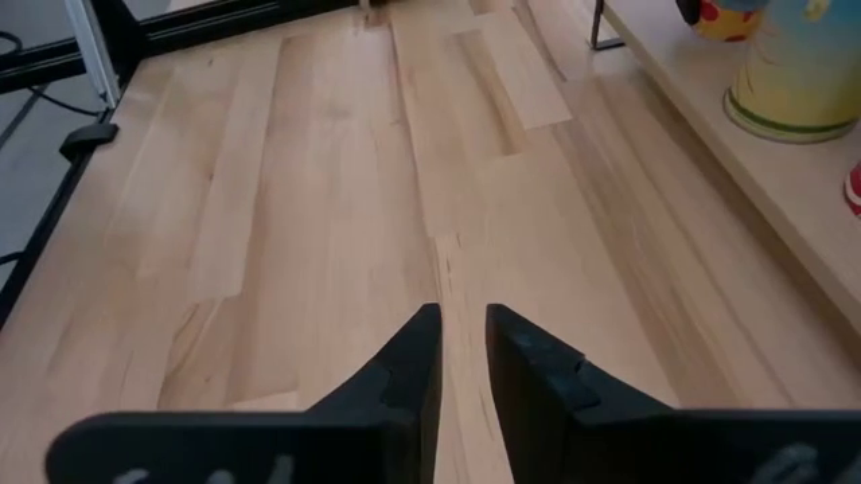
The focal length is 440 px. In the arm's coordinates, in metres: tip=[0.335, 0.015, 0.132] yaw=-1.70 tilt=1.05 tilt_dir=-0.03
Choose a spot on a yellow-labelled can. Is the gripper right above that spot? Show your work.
Yellow-labelled can: at (807, 67)
Going straight down, the gripper lands at: (496, 459)
Gap right in the picture ≈ 0.177 m
Gap up in the picture ≈ 0.157 m
Picture right, in the arm's axes = (cos(yaw), sin(yaw)) = (cos(-1.70), sin(-1.70)) = (-0.129, -0.992)
Picture up, in the arm's axes = (-sin(yaw), cos(yaw)) = (0.992, -0.129)
Move = gap right × picture right + gap up × picture up = 0.177 × (-0.129, -0.992) + 0.157 × (0.992, -0.129) = (0.133, -0.196) m
Target = tip + move = (0.335, 0.015) + (0.133, -0.196) = (0.468, -0.181) m
Length of the move = √(0.133² + (-0.196)²) = 0.237 m
Lined up (within 0.02 m)? 0.237 ≥ 0.02, so no
